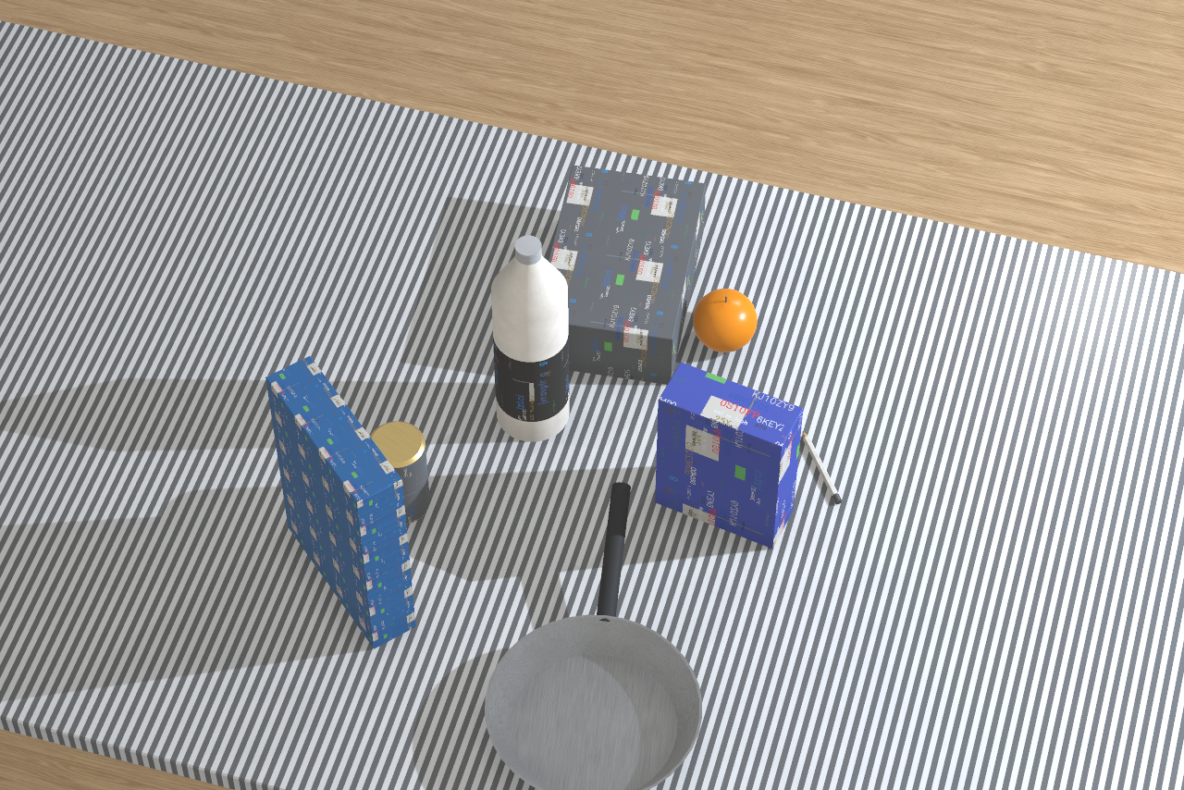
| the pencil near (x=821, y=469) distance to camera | 3.36 m |
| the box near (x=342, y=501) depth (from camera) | 3.03 m |
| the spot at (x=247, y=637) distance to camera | 3.22 m |
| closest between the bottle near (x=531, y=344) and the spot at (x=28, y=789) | the bottle near (x=531, y=344) |
